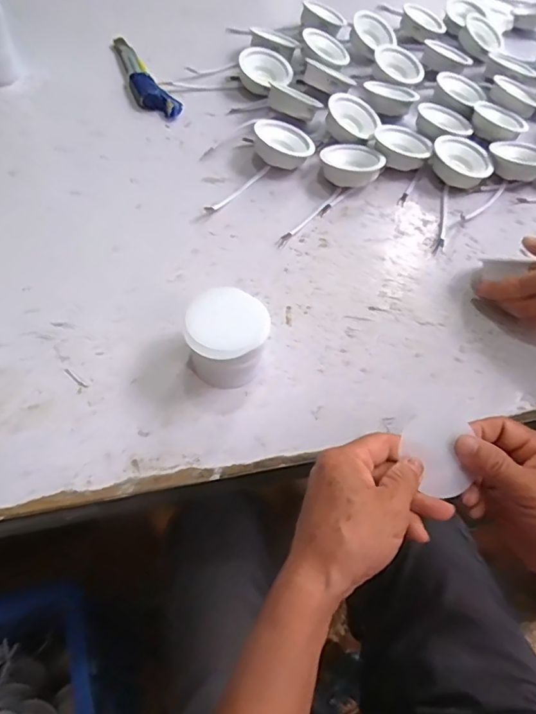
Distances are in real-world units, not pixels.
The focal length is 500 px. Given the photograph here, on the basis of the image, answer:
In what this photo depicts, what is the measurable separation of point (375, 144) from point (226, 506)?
44.2cm

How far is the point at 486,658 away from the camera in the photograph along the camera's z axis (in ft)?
1.436

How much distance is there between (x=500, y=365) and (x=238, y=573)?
1.057ft

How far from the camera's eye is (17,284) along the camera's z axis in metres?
0.473

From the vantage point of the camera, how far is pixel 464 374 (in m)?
0.454

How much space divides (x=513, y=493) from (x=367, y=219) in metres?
0.341

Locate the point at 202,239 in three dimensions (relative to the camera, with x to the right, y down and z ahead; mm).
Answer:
(-68, -123, 527)

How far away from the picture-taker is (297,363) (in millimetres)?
449

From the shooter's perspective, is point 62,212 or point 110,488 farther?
point 62,212

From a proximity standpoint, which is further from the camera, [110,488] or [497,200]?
[497,200]

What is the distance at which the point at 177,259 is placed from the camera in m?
0.510

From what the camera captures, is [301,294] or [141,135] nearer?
[301,294]

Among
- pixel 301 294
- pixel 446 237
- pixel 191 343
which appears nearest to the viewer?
pixel 191 343

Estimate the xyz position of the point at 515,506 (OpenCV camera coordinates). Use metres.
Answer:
(0.163, 0.099, 0.330)

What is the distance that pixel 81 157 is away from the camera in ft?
1.930

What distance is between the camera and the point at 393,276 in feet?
1.693

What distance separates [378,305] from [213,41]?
0.526 meters

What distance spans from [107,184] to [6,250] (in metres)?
0.138

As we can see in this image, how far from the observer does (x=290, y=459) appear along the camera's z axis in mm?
398

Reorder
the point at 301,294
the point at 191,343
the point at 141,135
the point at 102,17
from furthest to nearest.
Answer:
1. the point at 102,17
2. the point at 141,135
3. the point at 301,294
4. the point at 191,343

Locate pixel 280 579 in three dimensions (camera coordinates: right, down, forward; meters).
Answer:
(0.007, 0.126, 0.284)

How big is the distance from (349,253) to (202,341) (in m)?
0.226

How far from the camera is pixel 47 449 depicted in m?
0.392
